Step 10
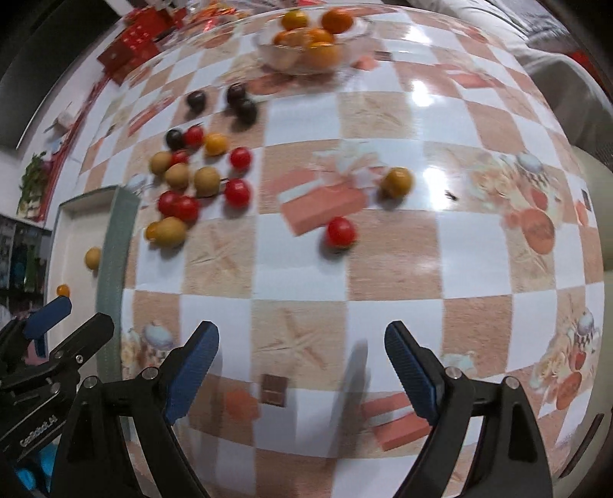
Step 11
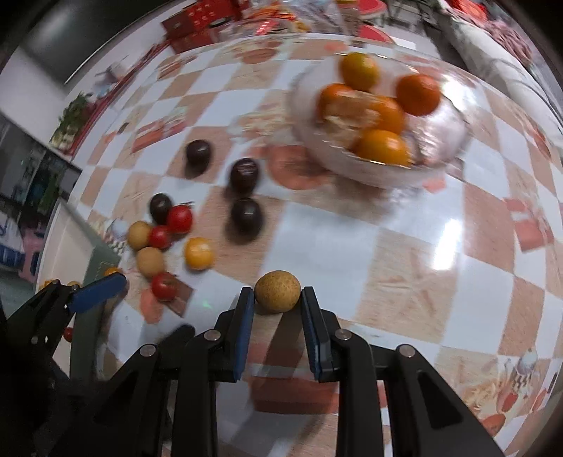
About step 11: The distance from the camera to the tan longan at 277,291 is 0.113m.
